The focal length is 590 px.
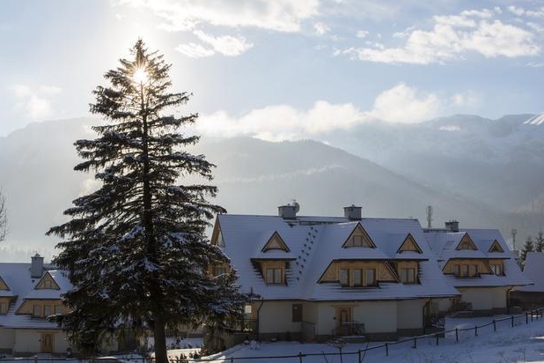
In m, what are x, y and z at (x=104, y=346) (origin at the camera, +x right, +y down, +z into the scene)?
(-13.09, 12.92, 44.15)

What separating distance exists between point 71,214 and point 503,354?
18.6 meters

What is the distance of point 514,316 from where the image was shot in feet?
142

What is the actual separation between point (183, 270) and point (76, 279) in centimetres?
444

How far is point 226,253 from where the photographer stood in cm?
4010

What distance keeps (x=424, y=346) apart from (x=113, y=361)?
18527 millimetres

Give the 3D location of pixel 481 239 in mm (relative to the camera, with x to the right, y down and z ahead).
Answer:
(19365, 5479, 57084)

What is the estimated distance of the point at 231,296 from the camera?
84.7ft

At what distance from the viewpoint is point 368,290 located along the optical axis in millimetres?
39428

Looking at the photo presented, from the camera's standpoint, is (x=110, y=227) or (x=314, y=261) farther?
(x=314, y=261)

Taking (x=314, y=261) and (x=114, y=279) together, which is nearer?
(x=114, y=279)

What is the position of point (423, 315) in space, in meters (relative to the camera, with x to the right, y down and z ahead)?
(11.03, 9.88, 43.97)

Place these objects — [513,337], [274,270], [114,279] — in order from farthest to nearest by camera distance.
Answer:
[274,270], [513,337], [114,279]

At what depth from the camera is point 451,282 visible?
53.0 meters

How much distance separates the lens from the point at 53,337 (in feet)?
152

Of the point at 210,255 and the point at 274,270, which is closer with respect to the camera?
the point at 210,255

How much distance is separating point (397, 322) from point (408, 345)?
5373 millimetres

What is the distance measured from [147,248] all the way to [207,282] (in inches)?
113

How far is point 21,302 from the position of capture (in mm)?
47229

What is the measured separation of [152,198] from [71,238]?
3.99 meters

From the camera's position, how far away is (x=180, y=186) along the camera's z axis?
967 inches

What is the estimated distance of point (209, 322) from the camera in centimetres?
2454

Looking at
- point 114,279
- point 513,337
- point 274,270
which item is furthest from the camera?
point 274,270
